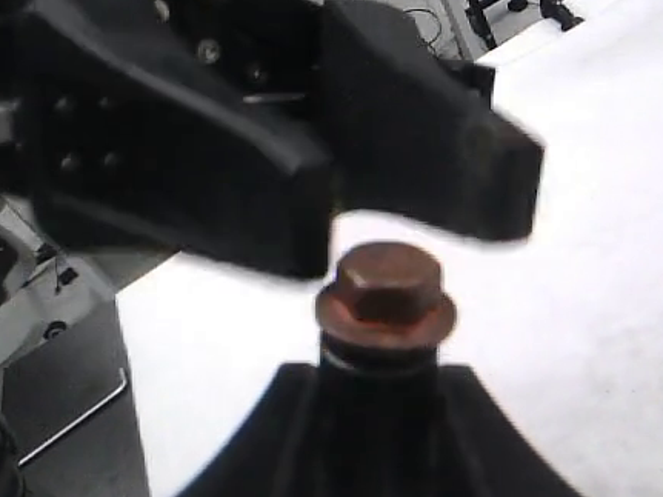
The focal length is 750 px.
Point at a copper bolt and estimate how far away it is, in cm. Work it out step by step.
Location: (386, 302)
Edge pixels: (319, 296), (446, 296)
Span in pixels = 446 - 319 = 127 px
True span ≈ 1.8 cm
Distance = focal length × true span / span in pixels = 750 × 1.8 / 127 = 10.6 cm
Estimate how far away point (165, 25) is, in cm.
15.1
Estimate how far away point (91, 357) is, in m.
0.692
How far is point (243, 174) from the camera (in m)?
0.122
